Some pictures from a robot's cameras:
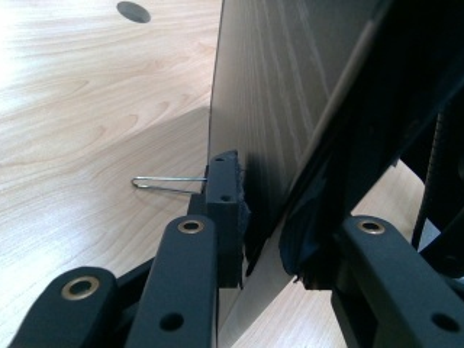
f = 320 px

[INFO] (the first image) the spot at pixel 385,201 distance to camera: 48 cm.
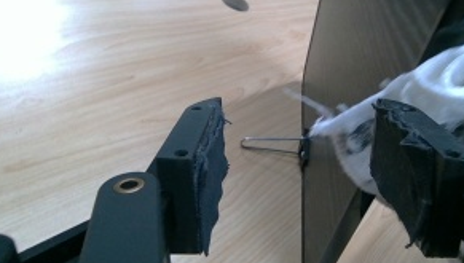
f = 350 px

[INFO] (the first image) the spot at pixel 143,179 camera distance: 31 cm.
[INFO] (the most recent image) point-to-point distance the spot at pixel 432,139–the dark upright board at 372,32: 14 cm.
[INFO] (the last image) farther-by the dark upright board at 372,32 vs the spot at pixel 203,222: 12 cm.
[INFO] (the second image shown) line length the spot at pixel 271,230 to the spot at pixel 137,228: 28 cm.
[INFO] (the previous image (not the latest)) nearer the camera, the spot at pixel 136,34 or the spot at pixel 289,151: The spot at pixel 289,151.
